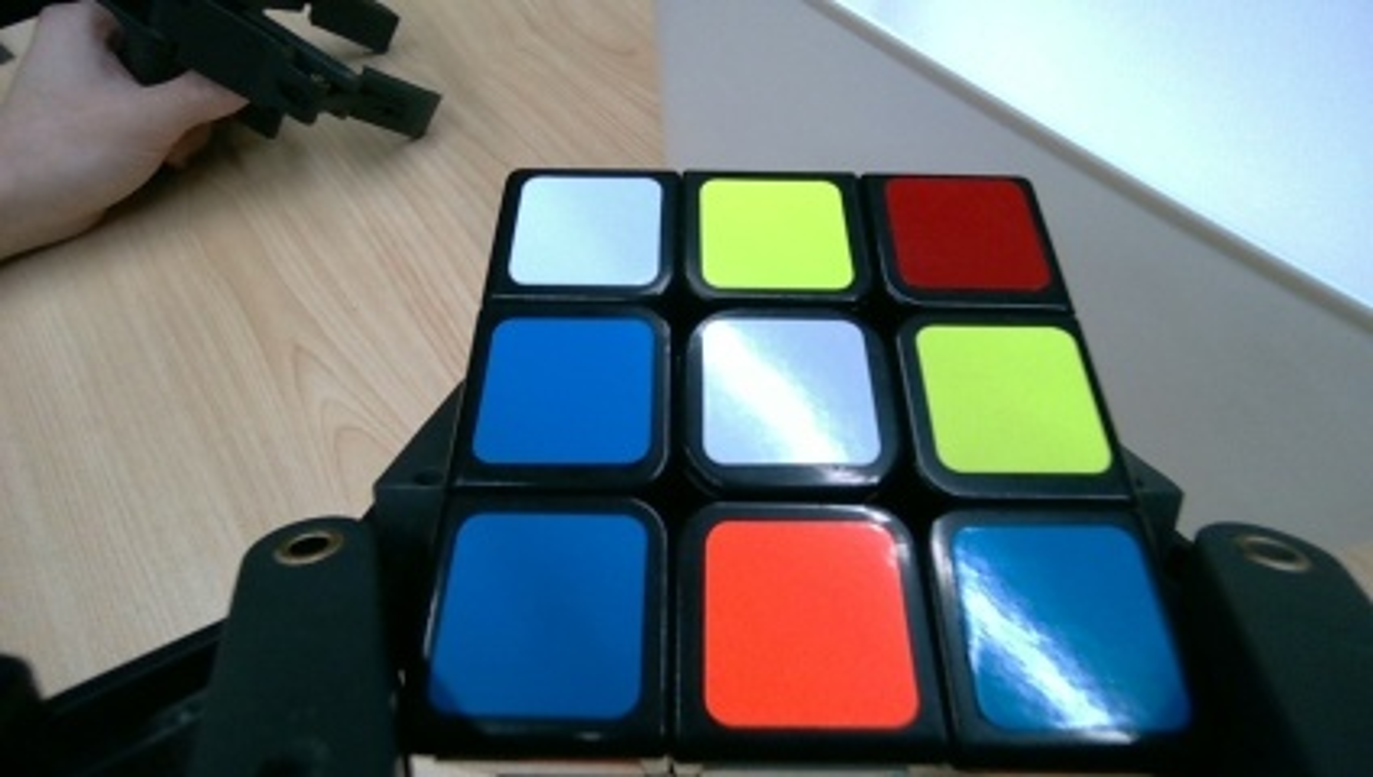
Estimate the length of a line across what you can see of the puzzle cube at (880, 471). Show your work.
True size ≈ 5.3 cm
Edge pixels: (447, 466), (1127, 474)
Apparent size = √((1127 - 447)² + (474 - 466)²) = 680 px
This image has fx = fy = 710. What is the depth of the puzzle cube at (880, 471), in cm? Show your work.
Depth = focal length · true size / apparent size = 710 · 5.3 / 680 = 5.5 cm
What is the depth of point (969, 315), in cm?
6.2
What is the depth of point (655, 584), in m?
0.050
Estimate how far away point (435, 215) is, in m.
0.326
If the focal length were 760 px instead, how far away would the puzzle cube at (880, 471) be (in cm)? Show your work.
Depth = focal length · true size / apparent size = 760 · 5.3 / 680 = 5.9 cm
